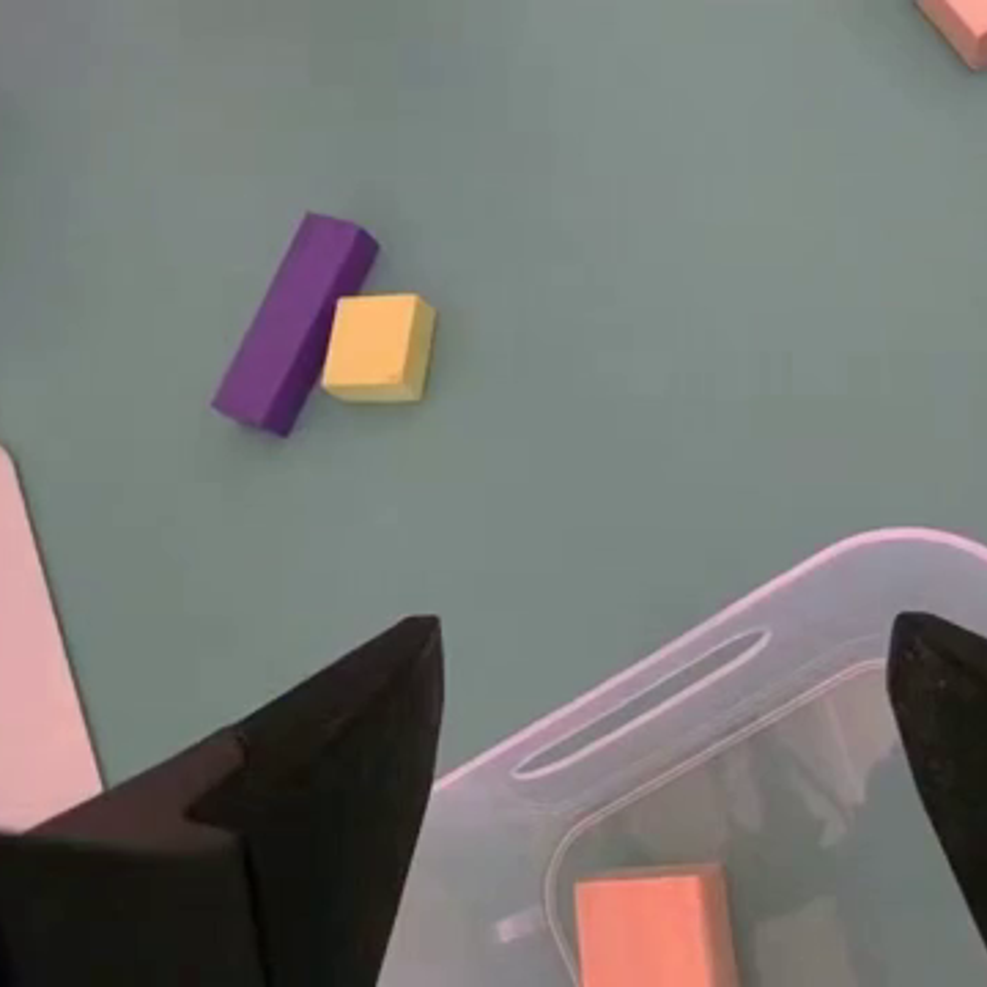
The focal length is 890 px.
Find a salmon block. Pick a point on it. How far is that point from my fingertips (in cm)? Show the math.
Where the fingertips would meet: pixel (661, 650), depth ~ 10.9 cm
Salmon block: pixel (653, 928), depth ~ 19.1 cm
Forward = object depth - fingertip depth = 19.1 - 10.9 = 8.2 cm
Right of the fingertips ~ 0.6 cm
Down from the fingertips ~ 7.4 cm
Total distance = sqrt(forward**2 + right**2 + down**2) = sqrt(8.2**2 + 0.6**2 + 7.4**2) = 11.1 cm
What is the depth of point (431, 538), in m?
0.275
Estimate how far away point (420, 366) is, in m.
0.288
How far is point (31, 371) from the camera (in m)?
0.359
